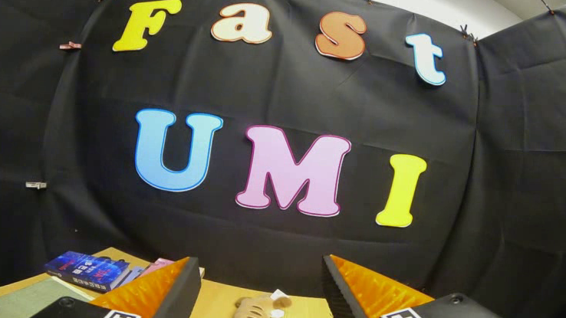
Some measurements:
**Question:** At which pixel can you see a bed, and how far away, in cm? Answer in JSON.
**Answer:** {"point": null, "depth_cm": null}

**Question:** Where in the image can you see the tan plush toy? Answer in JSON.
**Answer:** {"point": [251, 316]}

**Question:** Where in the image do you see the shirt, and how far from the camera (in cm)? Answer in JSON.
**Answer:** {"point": null, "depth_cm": null}

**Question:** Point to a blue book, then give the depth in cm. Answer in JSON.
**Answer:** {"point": [87, 269], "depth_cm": 49.8}

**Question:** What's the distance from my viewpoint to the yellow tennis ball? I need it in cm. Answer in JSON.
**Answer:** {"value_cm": null}

